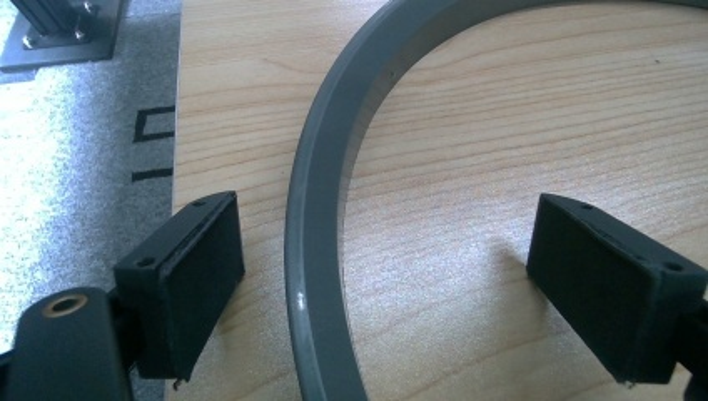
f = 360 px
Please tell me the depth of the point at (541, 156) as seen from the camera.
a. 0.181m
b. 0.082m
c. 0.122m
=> c.
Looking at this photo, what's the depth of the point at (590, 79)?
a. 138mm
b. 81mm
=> a.
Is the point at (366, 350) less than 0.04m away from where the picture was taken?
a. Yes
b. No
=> b.
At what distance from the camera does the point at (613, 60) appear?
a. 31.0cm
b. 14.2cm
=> b.
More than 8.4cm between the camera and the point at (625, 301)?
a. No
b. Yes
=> a.
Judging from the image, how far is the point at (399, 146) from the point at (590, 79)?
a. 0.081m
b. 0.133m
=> a.
